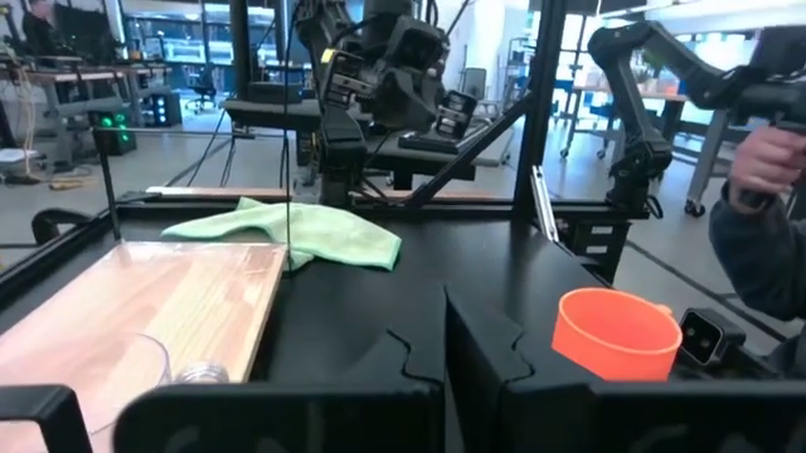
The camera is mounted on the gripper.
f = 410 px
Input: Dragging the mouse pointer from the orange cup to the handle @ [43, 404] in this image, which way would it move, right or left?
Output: left
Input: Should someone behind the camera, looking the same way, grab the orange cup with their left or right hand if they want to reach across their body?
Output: left
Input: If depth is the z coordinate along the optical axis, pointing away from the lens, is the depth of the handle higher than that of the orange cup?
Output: no
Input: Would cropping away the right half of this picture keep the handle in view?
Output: yes
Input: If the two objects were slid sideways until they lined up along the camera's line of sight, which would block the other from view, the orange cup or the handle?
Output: the handle
